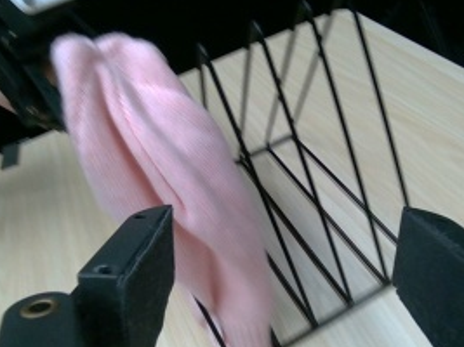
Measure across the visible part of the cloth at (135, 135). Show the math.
True size ≈ 18.3 cm
Edge pixels: (60, 37), (271, 310)
Size in pixels = sqrt((271 - 60)^2 + (310 - 37)^2) = 345 px
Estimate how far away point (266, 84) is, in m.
0.474
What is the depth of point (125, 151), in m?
0.171
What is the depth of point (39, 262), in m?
0.353
